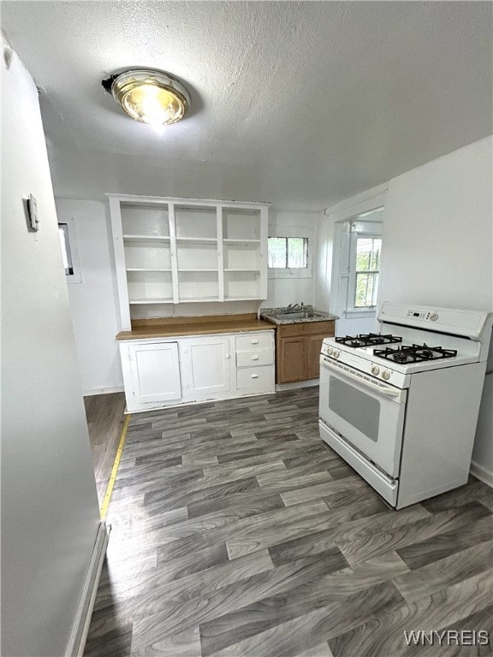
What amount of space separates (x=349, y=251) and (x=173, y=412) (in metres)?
3.16

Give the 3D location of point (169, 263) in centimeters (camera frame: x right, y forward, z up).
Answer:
(-98, 329, 82)

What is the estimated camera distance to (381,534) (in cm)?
148

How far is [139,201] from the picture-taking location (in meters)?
2.83

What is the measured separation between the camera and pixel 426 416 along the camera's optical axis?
1558 millimetres

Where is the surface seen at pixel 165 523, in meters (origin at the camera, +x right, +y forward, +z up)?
(-0.49, 1.57, -1.18)

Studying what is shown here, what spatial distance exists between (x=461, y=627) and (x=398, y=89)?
2.43m

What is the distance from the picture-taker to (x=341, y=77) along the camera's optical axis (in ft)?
3.81

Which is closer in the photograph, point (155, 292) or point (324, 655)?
point (324, 655)

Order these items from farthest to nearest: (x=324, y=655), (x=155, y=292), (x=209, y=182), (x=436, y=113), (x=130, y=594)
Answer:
(x=155, y=292), (x=209, y=182), (x=436, y=113), (x=130, y=594), (x=324, y=655)

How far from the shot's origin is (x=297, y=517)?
159cm

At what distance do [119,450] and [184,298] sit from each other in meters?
1.84

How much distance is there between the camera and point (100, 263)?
125 inches

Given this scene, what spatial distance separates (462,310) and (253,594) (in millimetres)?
2070

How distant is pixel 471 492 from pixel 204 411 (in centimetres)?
228

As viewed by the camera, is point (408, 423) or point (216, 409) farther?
point (216, 409)

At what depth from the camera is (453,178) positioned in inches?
75.0

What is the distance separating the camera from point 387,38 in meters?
0.98

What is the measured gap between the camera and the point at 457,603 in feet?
3.82

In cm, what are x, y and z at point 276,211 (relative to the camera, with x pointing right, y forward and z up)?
(42, 360, 163)

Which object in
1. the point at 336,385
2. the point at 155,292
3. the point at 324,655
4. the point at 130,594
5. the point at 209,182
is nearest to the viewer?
the point at 324,655

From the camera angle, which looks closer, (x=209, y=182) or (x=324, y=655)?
(x=324, y=655)

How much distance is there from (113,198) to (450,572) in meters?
3.86
